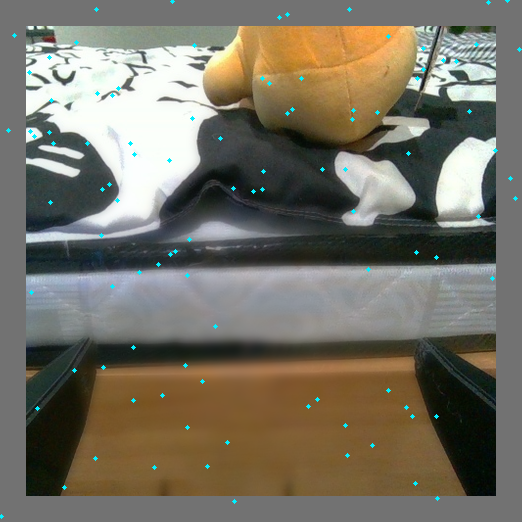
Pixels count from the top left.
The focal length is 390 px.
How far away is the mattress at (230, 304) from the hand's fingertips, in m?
Roughly 0.14m.

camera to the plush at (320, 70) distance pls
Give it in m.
It's 0.21m away.

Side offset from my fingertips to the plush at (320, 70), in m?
0.05m to the right.

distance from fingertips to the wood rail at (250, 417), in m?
About 0.18m from the wood rail at (250, 417).

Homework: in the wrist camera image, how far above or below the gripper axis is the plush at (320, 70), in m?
Nudge it 0.06m up.

